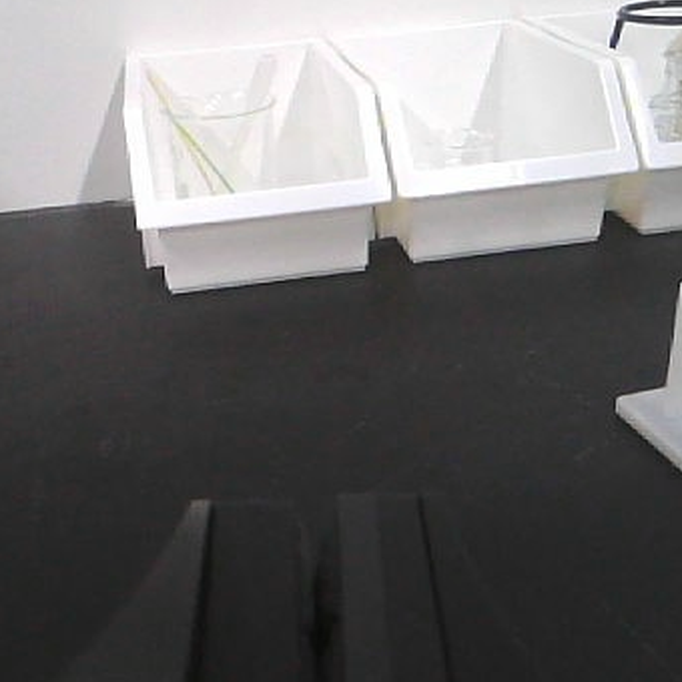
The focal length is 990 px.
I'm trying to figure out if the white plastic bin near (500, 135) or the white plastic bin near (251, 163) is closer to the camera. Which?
That's the white plastic bin near (251, 163).
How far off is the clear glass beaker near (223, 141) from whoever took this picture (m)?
Approximately 0.684 metres.
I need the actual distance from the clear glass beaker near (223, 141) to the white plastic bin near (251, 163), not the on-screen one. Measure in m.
0.037 metres
